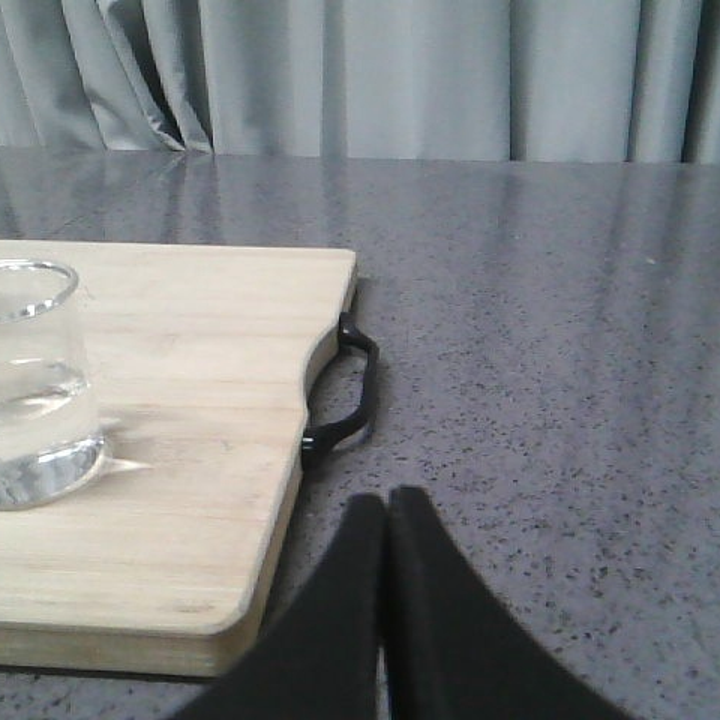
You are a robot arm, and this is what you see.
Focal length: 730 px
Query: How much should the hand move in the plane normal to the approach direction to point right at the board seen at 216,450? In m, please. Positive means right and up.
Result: [-0.057, -0.047]
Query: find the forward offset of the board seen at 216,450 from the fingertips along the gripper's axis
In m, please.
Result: 0.117
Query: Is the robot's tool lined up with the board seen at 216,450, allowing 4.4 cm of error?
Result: No
